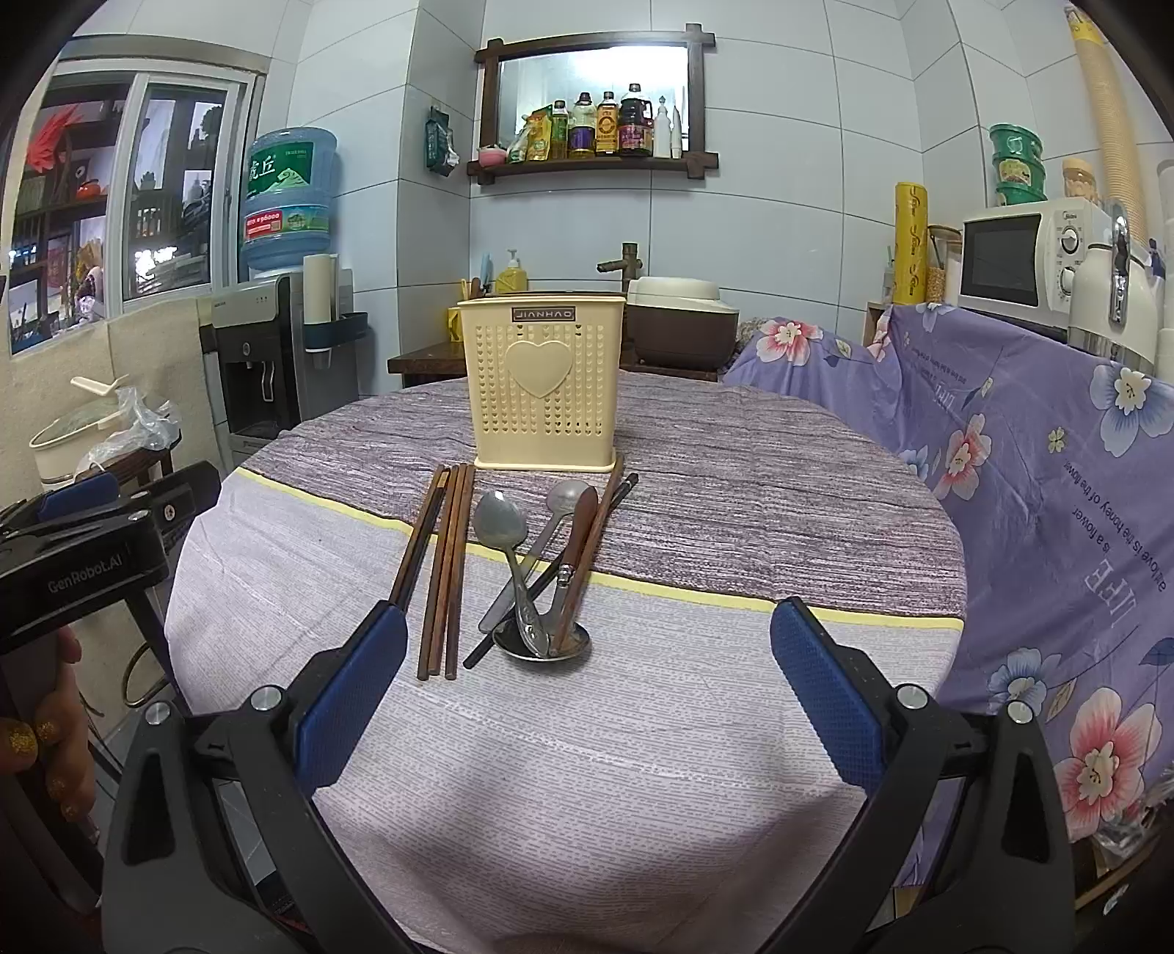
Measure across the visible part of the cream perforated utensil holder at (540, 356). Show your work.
True span ≈ 12.8 cm
Opposite edges: (469, 381), (616, 383)
Span in the image = √((616 - 469)² + (383 - 381)²) = 147 px
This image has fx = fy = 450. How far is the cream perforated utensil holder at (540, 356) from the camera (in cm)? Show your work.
Distance = focal length × true span / span in the image = 450 × 12.8 / 147 = 39.2 cm
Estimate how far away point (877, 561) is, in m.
0.271
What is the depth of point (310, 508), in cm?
33.4
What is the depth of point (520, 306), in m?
0.350
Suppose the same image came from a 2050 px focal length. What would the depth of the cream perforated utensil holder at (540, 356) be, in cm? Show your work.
Distance = focal length × true span / span in the image = 2050 × 12.8 / 147 = 178.5 cm
